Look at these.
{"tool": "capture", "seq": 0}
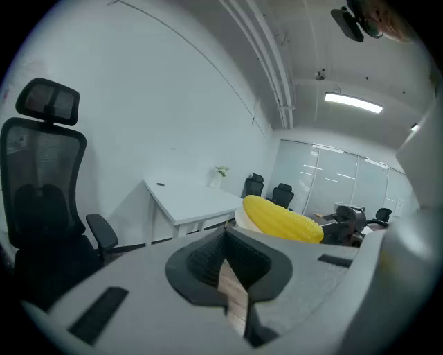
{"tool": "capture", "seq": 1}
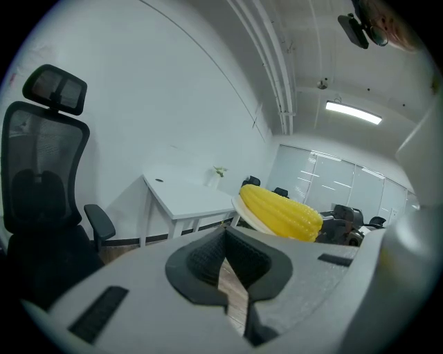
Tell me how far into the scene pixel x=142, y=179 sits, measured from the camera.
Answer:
Roughly 0.80 m
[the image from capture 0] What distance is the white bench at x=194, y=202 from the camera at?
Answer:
Roughly 0.69 m
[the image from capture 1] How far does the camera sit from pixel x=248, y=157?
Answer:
Roughly 2.21 m
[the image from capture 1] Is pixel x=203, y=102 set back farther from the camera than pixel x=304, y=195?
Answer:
Nope
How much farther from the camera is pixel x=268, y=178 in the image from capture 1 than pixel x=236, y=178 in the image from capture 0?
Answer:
1.14 m
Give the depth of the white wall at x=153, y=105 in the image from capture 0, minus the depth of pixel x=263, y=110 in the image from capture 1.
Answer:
-1.56 m
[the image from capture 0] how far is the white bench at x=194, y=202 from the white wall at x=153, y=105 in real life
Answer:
Roughly 0.87 m
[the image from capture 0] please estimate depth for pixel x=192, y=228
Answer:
Roughly 1.42 m
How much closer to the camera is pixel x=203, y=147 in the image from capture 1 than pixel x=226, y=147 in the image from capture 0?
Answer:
0.30 m
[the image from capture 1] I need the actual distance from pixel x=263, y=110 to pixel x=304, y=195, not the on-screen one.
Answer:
Roughly 2.54 m
